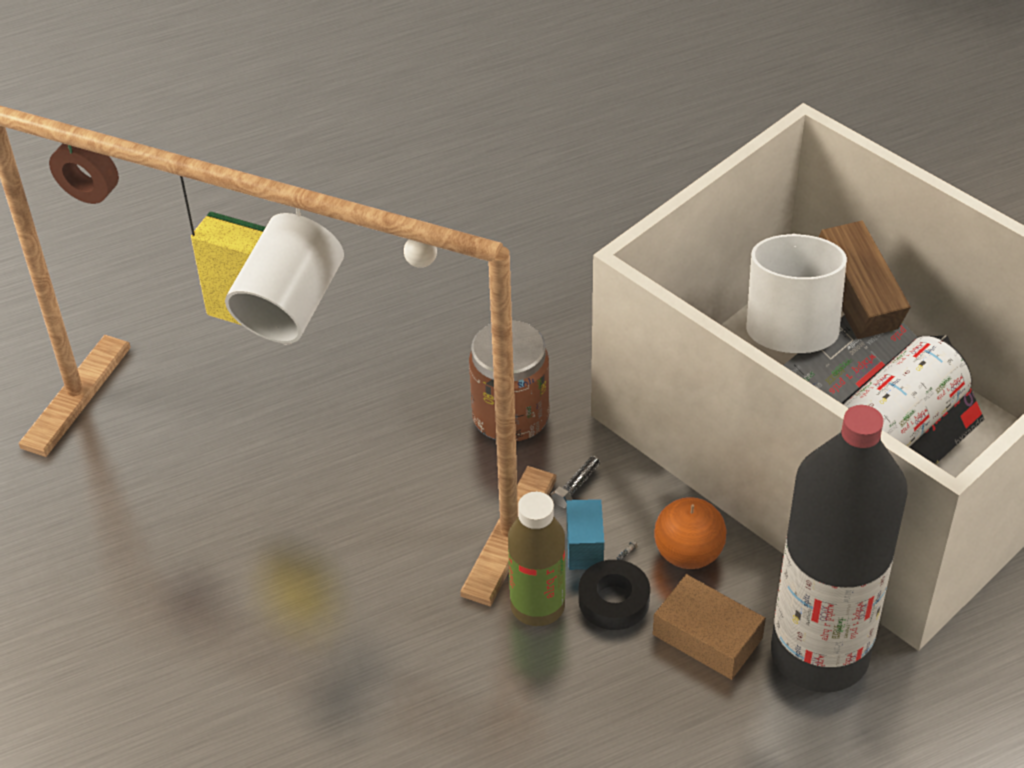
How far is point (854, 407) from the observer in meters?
1.360

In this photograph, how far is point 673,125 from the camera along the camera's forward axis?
6.807ft

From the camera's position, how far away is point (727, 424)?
160.4 cm

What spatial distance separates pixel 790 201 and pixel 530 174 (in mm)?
338

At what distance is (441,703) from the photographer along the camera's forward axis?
5.097 ft

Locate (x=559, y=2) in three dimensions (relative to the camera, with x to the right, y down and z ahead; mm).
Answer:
(60, -480, 2242)

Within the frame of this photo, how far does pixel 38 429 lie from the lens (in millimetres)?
1763

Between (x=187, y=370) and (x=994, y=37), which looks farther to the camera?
(x=994, y=37)

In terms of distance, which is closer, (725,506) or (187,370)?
(725,506)

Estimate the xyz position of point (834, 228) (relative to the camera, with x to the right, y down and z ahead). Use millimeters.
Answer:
(308, -148, 1701)

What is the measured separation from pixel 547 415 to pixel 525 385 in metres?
0.076

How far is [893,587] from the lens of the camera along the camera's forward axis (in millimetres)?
1553

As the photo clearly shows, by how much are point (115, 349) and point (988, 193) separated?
96.7 centimetres

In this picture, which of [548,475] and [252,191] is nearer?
[252,191]

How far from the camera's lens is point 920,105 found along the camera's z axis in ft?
6.854

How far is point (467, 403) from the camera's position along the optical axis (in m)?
1.789

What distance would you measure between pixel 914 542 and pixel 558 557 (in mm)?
302
